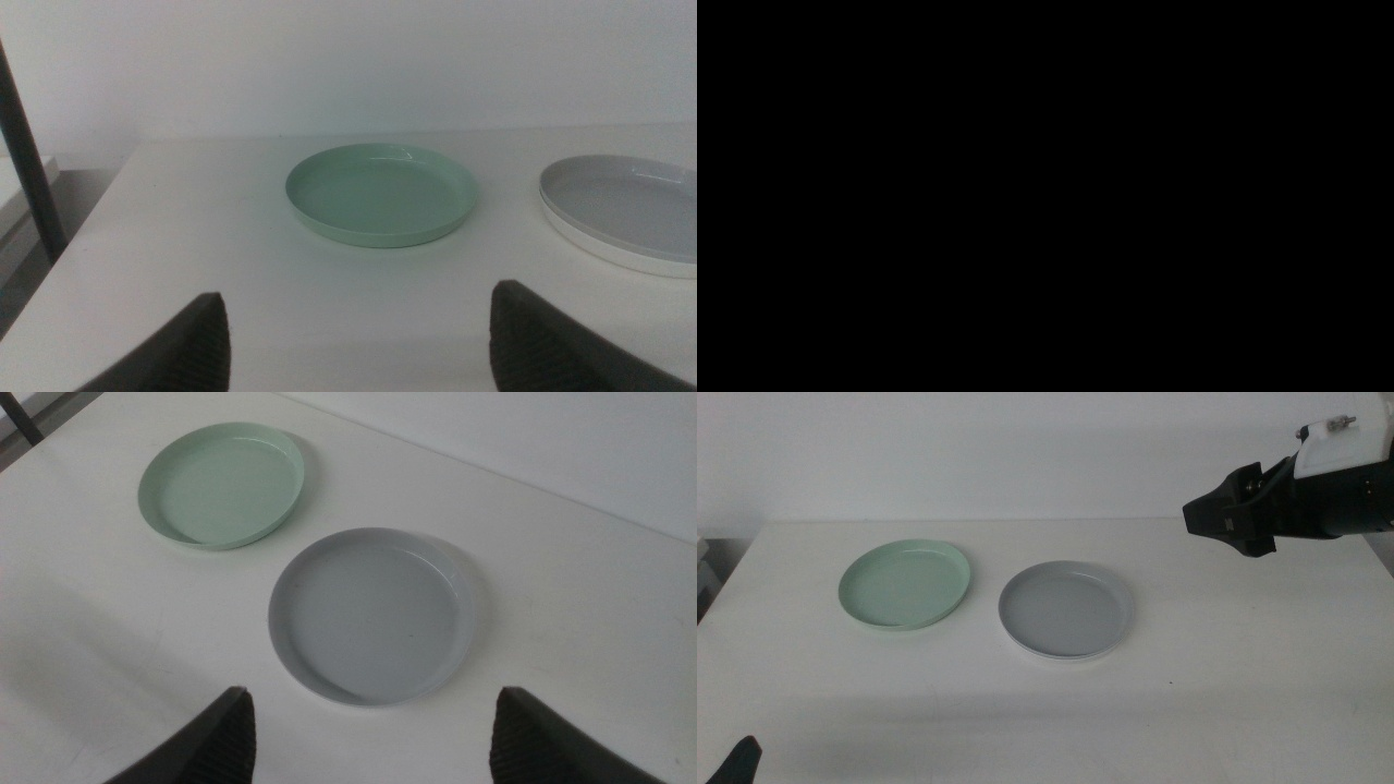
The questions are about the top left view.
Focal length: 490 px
Is the fingertip distance to the mint bowl @ <380, 195> shorter than 70 centimetres? Answer: Yes
Operator check: the dark post @ <26, 153> left or right of TCP? Answer: Left
How much does the wrist need to advance for the fingertips to be even with the dark post @ <26, 153>? Roughly is fine. Answer: Around 29 centimetres
